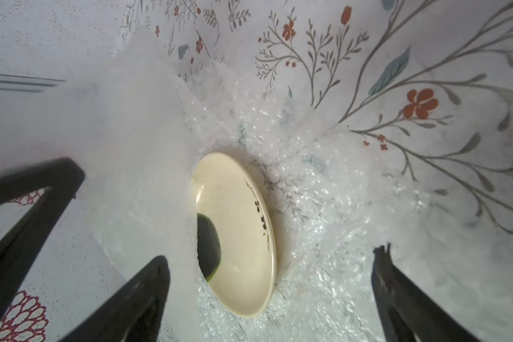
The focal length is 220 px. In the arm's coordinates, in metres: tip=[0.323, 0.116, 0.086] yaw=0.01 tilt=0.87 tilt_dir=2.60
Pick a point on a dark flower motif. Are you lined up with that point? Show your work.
Dark flower motif: at (424, 105)
Going straight down, the gripper lands at: (354, 221)
Offset right in the image ≈ 0.037 m
Offset up in the image ≈ 0.069 m
Image right, in the arm's axes = (cos(yaw), sin(yaw)) = (cos(0.01), sin(0.01)) = (1.000, 0.010)
Image up, in the arm's axes = (-sin(yaw), cos(yaw)) = (-0.010, 1.000)
Move = offset right × image right + offset up × image up = 0.037 × (1.000, 0.010) + 0.069 × (-0.010, 1.000) = (0.036, 0.069) m
New position = tip + move = (0.323, 0.116) + (0.036, 0.069) = (0.359, 0.185) m
Length of the move = √(0.036² + 0.069²) = 0.078 m
Lined up (within 0.02 m)? 0.078 ≥ 0.02, so no
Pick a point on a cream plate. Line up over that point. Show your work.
Cream plate: at (234, 225)
Going straight down, the gripper lands at: (354, 221)
Offset right in the image ≈ -0.132 m
Offset up in the image ≈ -0.040 m
Image right, in the arm's axes = (cos(yaw), sin(yaw)) = (cos(0.01), sin(0.01)) = (1.000, 0.010)
Image up, in the arm's axes = (-sin(yaw), cos(yaw)) = (-0.010, 1.000)
Move = offset right × image right + offset up × image up = -0.132 × (1.000, 0.010) + (-0.040) × (-0.010, 1.000) = (-0.132, -0.041) m
New position = tip + move = (0.323, 0.116) + (-0.132, -0.041) = (0.191, 0.075) m
Length of the move = √((-0.132)² + (-0.041)²) = 0.138 m
Lined up before the move (within 0.02 m)? 0.138 ≥ 0.02, so no
